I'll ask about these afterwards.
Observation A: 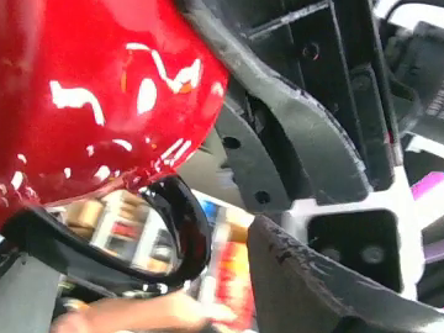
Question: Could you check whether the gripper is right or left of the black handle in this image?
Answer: right

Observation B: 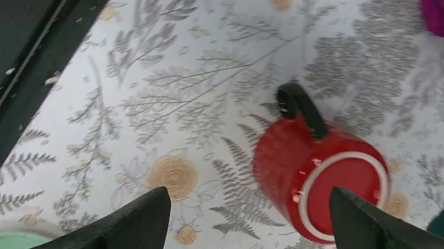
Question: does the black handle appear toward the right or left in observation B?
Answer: right

